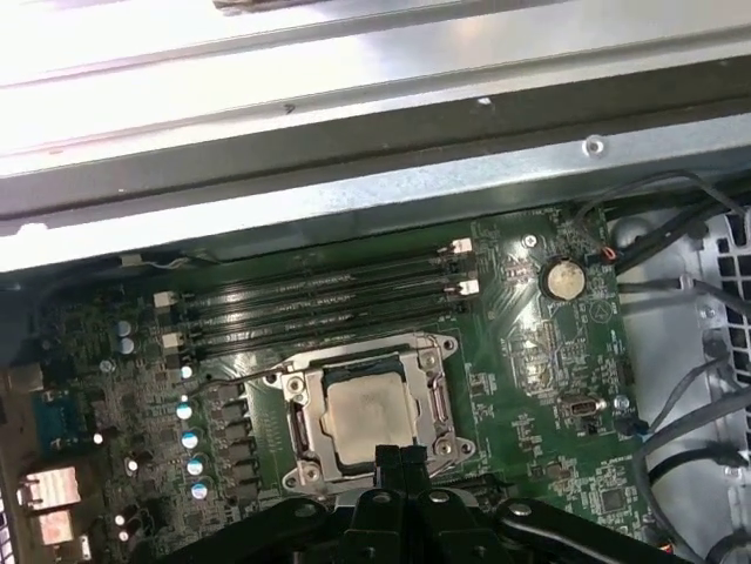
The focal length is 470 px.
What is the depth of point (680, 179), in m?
0.24
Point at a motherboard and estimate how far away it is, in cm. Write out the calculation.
Pixel: (236, 387)
Edge pixels: (40, 428), (629, 368)
Size in the image = √((629 - 40)² + (428 - 368)²) = 592 px
Real size ≈ 30.2 cm
Depth = focal length · real size / size in the image = 470 · 30.2 / 592 = 24.0 cm
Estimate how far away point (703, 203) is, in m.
0.26
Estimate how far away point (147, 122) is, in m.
0.26
